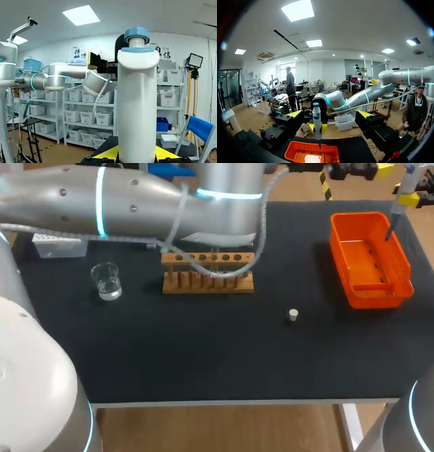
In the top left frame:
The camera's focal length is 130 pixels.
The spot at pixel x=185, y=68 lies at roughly 6.3 feet from the camera.
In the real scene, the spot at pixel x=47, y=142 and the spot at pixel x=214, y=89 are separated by 13.2 feet, point to point.
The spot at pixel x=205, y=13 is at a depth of 5.1 feet.
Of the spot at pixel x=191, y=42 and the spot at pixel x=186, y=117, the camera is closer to the spot at pixel x=186, y=117.
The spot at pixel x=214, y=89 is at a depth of 7.0 feet.
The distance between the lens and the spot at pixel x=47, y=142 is 8.3 feet.
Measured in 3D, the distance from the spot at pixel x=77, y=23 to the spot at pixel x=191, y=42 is 8.6 feet.
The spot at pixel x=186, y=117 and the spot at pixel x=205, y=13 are 6.2 feet apart.
